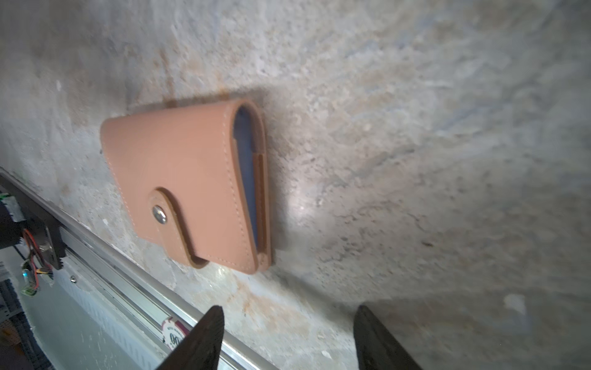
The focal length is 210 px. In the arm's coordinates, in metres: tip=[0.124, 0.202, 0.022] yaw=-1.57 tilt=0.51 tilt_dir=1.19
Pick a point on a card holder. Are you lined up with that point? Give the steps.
Card holder: at (185, 189)
Going straight down, the gripper lands at: (302, 291)
Offset right in the image ≈ -0.050 m
Offset up in the image ≈ 0.051 m
Image right, in the arm's axes = (cos(yaw), sin(yaw)) = (cos(-1.57), sin(-1.57)) = (0.001, -1.000)
Image up, in the arm's axes = (-sin(yaw), cos(yaw)) = (1.000, 0.001)
Move = offset right · image right + offset up · image up = -0.050 · (0.001, -1.000) + 0.051 · (1.000, 0.001) = (0.051, 0.050) m
Goal = tip + move = (0.124, 0.202) + (0.051, 0.050) = (0.175, 0.252) m
Distance to move = √(0.051² + 0.050²) = 0.071 m
Lined up (within 0.02 m)? 0.071 ≥ 0.02, so no
